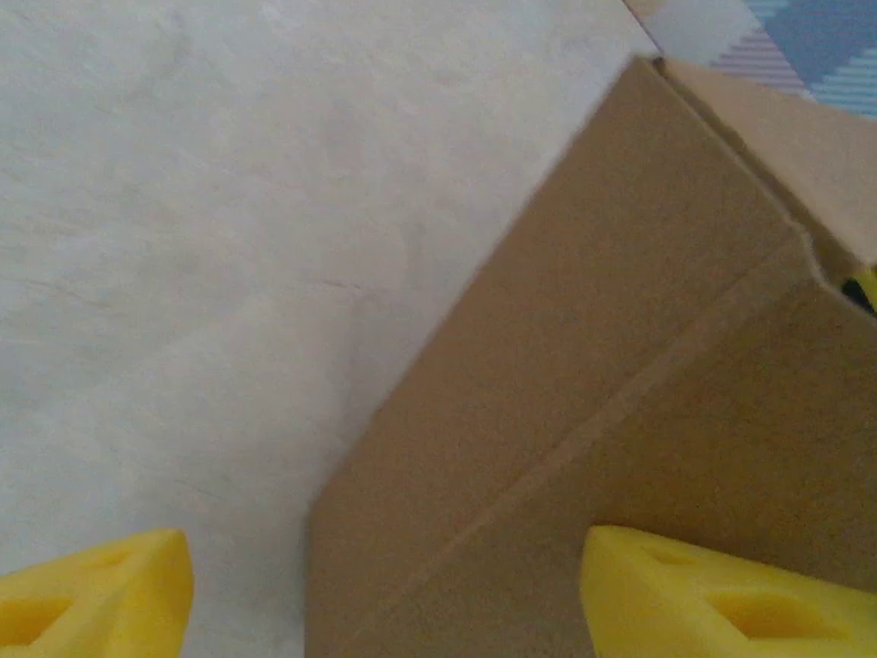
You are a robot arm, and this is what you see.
[request] Do we move right or left to line up with the cardboard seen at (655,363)?
[reply] Right.
[request] up or down, tool frame, gripper line to the cardboard, how far
No need to be exact.
[reply] Up 4 centimetres.
